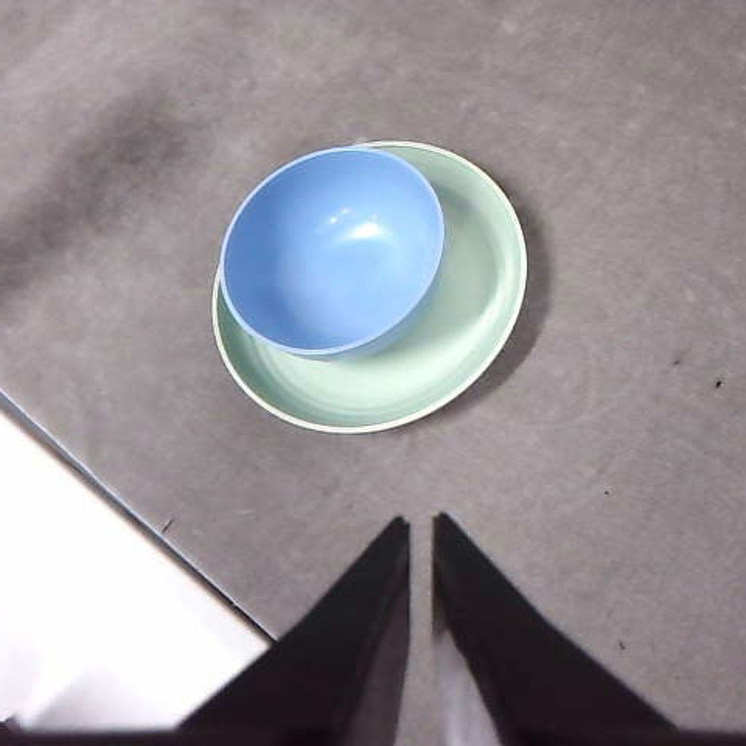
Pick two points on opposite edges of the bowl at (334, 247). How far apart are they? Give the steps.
Physical size ≈ 13.3 cm
Edges: (223, 253), (442, 253)
Size in the image = 442 - 223 = 219 px
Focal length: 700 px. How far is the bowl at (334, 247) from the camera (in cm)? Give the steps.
Depth = focal length · physical size / size in the image = 700 · 13.3 / 219 = 42.5 cm
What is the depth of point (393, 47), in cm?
53.2
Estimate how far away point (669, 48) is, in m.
0.48
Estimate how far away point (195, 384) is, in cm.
46.3
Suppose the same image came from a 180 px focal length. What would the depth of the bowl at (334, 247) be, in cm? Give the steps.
Depth = focal length · physical size / size in the image = 180 · 13.3 / 219 = 10.9 cm
